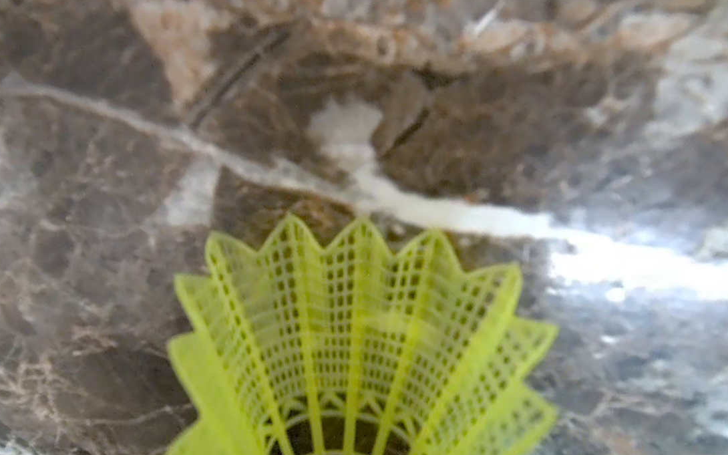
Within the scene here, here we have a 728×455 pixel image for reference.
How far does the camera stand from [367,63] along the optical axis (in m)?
0.065

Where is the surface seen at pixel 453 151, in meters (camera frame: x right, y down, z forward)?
(0.013, -0.011, 0.069)

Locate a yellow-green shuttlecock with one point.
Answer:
(354,386)

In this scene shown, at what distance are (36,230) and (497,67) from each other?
8.6 cm

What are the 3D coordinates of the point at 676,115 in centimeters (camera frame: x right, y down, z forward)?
(4.3, -1.4, 6.4)

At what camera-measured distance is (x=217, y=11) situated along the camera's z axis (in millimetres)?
64

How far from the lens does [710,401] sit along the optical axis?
0.081 meters

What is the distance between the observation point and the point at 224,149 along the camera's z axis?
0.072 meters

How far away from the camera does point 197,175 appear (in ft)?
0.243

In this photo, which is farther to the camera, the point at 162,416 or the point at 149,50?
the point at 162,416

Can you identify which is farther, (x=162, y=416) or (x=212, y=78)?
(x=162, y=416)

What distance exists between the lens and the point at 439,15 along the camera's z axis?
0.062 m

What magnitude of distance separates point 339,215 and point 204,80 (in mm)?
29

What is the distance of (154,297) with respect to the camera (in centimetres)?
8.5

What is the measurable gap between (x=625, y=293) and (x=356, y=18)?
0.058m

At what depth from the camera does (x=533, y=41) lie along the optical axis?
62 millimetres
